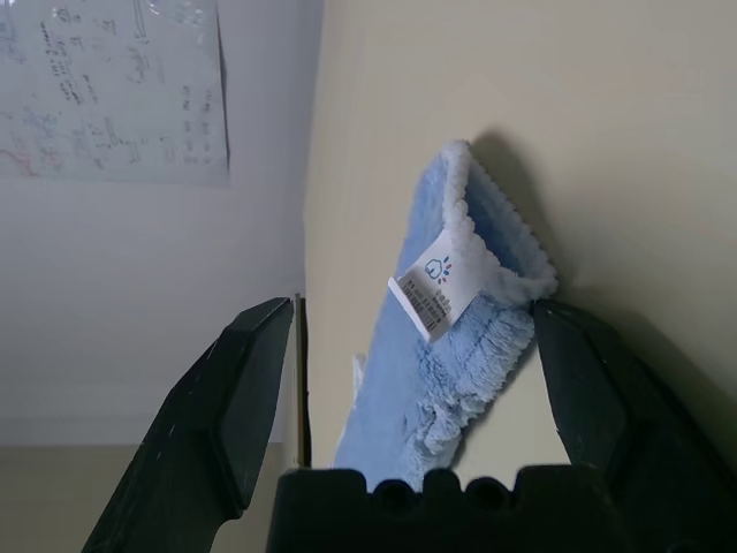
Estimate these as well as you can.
Q: I'd like the distance from the camera to pixel 417,148.
A: In camera coordinates, pixel 417,148 has a depth of 25.8 centimeters.
Q: Given pixel 531,451 and pixel 605,256, return the one farther from the camera.
A: Between pixel 531,451 and pixel 605,256, the greater distance from the camera belongs to pixel 531,451.
Q: Given pixel 242,358 and pixel 128,186, return the one closer to the camera.
A: In this photo, of pixel 242,358 and pixel 128,186, the one closer to the camera is pixel 242,358.
